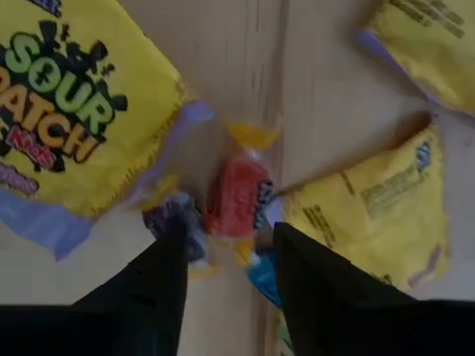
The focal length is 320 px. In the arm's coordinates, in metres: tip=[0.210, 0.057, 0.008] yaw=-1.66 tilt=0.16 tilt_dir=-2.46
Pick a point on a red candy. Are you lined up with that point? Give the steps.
Red candy: pixel (235, 194)
Where the gripper would land: (219, 222)
Error right in the image ~ 0.005 m
Error up in the image ~ 0.010 m
Image right, in the arm's axes = (cos(yaw), sin(yaw)) = (cos(-1.66), sin(-1.66)) = (-0.089, -0.996)
Image up, in the arm's axes = (-sin(yaw), cos(yaw)) = (0.996, -0.089)
Move = error right * image right + error up * image up = 0.005 * (-0.089, -0.996) + 0.010 * (0.996, -0.089) = (0.010, -0.006) m
New position = tip + move = (0.210, 0.057) + (0.010, -0.006) = (0.220, 0.051) m
Length of the move = sqrt(0.010**2 + (-0.006)**2) = 0.012 m
Lined up (within 0.02 m)? 0.012 < 0.02, so yes
